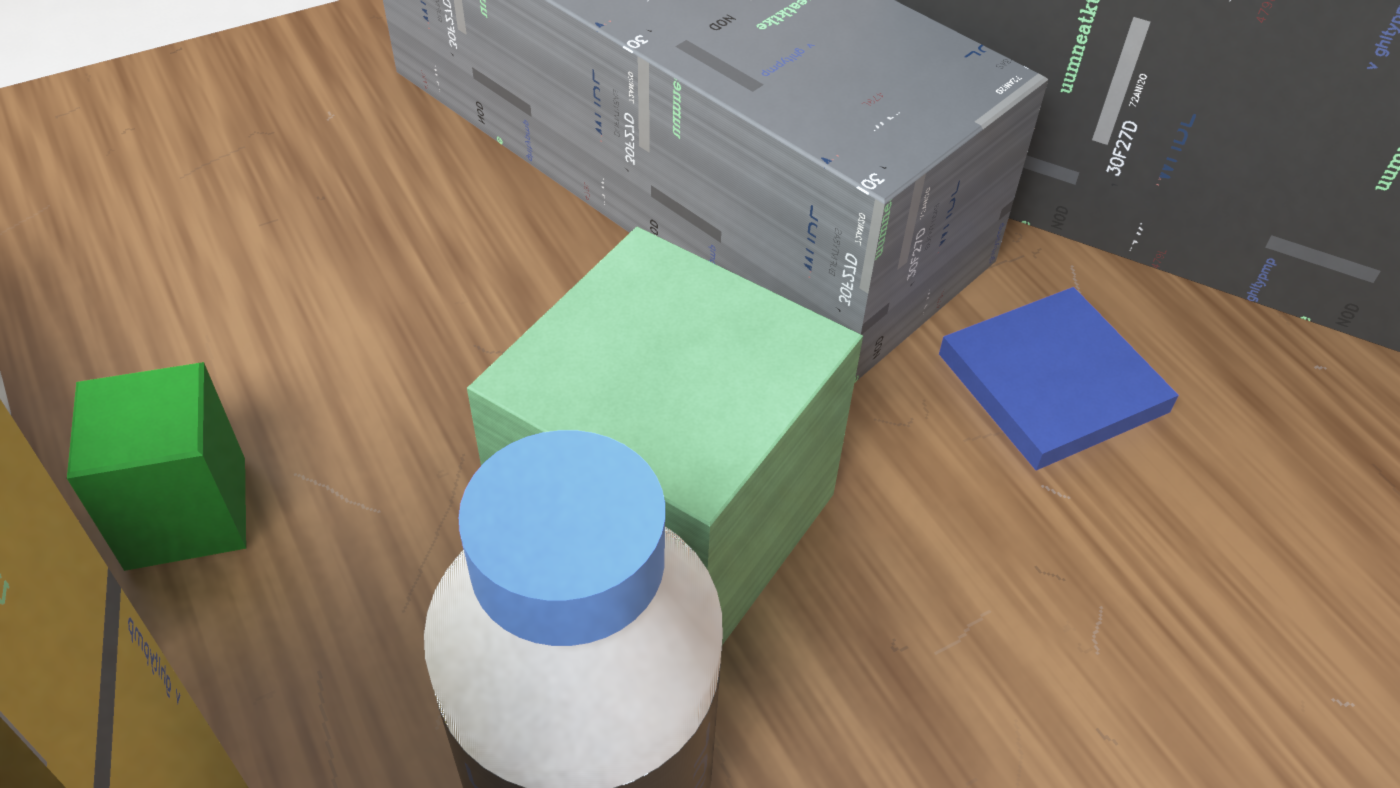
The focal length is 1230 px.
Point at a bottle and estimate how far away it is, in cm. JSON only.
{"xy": [574, 626], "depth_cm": 17.7}
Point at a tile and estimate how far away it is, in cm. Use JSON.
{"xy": [1056, 377], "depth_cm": 33.4}
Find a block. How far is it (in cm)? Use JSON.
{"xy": [689, 400], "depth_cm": 25.6}
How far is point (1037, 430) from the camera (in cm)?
32.2
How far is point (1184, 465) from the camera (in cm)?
32.5
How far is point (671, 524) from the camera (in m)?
0.244
